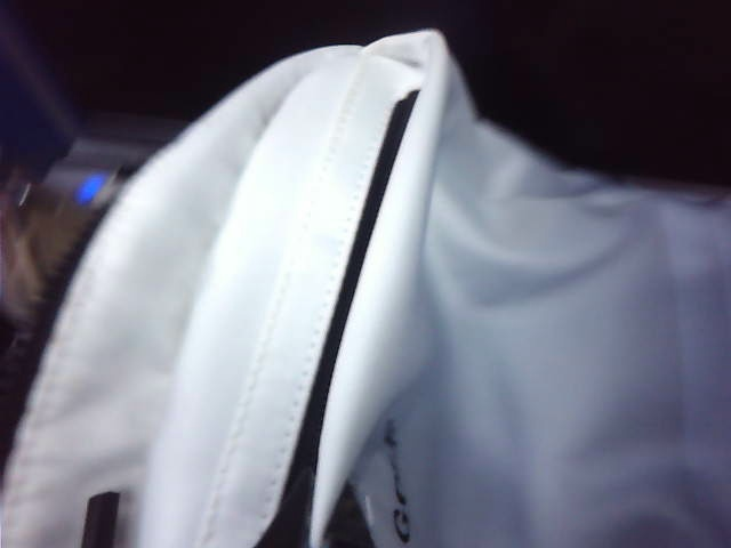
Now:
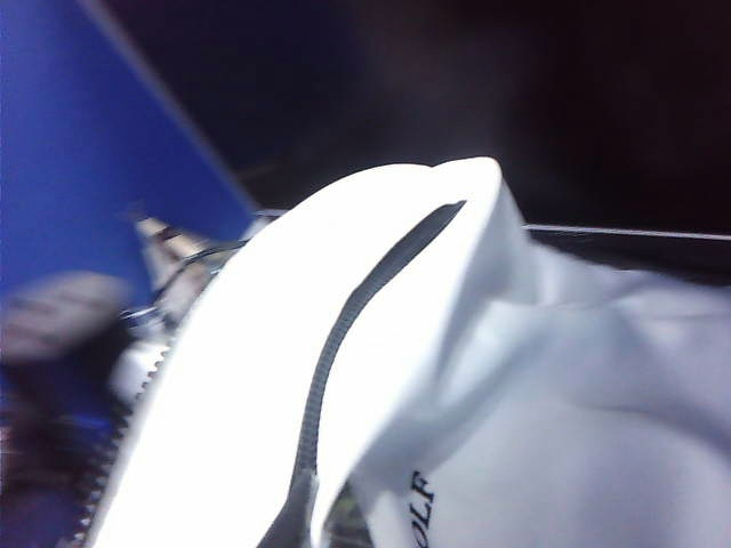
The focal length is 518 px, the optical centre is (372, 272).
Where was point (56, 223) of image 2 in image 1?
out of view
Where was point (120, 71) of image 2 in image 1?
out of view
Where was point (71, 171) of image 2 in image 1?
out of view
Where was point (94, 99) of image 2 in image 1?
out of view
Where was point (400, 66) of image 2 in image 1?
out of view
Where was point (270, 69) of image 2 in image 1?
out of view
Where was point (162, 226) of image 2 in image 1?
out of view
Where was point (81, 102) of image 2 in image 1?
out of view
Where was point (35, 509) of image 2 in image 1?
out of view
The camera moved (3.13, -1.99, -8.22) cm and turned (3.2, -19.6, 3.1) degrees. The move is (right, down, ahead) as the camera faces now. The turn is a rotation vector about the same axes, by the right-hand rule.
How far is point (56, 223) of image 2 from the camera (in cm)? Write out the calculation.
Match in image 1: out of view, so can't triangulate
Depth: about 58.8 cm
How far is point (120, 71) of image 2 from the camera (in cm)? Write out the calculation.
Match in image 1: out of view, so can't triangulate
Depth: about 62.7 cm
